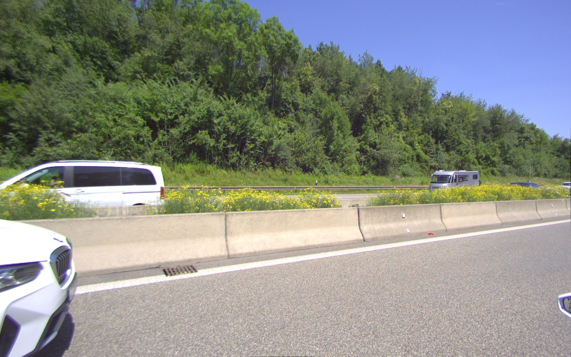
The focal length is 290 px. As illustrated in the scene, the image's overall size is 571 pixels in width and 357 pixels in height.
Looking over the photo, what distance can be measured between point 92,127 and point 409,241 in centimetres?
2960

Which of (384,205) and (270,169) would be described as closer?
(384,205)

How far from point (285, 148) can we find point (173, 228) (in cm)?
3178

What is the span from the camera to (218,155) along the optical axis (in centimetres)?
3271

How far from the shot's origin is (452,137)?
61.7m

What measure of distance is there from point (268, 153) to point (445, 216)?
101 ft

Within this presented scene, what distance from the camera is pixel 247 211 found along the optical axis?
594 centimetres

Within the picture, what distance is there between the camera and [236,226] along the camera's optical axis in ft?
18.9

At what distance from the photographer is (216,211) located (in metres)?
5.61

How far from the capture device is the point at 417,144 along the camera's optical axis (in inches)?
2175

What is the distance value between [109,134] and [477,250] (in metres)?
29.2

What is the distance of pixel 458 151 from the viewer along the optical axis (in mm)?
61052

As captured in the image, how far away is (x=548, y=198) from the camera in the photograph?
13.9m

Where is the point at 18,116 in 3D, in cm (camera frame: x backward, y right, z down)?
(-2385, -2190, -504)

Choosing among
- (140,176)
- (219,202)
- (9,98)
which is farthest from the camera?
(9,98)

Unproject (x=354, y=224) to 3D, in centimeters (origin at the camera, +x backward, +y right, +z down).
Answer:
(-740, 169, 107)

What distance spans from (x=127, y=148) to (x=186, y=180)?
23.3m

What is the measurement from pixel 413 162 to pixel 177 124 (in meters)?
40.7

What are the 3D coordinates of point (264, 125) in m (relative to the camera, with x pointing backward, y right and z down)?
(-39.23, -3.13, -7.11)

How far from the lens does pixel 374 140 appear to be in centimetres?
4604

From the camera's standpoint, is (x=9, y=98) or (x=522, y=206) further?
(x=9, y=98)

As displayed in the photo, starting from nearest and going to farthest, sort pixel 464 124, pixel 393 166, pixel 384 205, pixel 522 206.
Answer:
1. pixel 384 205
2. pixel 522 206
3. pixel 393 166
4. pixel 464 124

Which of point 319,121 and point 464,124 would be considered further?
point 464,124
